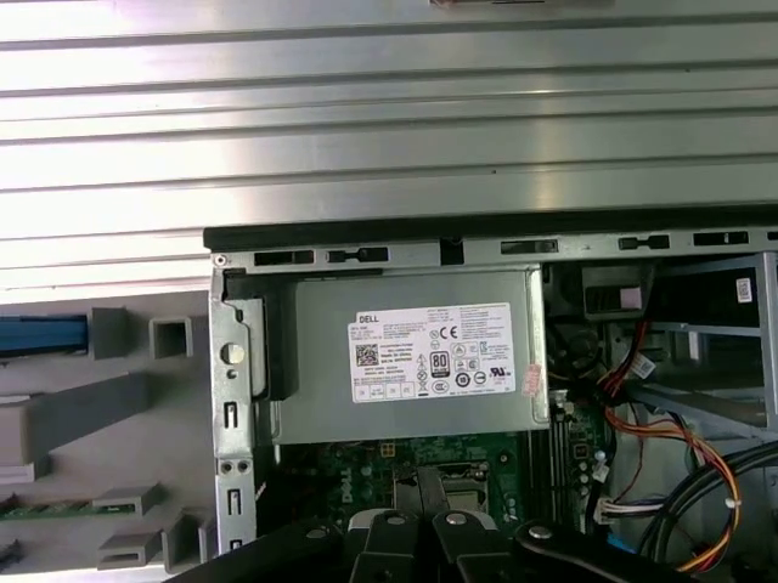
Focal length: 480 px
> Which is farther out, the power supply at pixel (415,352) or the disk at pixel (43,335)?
disk
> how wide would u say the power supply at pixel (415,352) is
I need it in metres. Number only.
0.075
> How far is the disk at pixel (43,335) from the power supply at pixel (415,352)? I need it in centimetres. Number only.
23.8
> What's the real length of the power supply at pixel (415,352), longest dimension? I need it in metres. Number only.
0.115
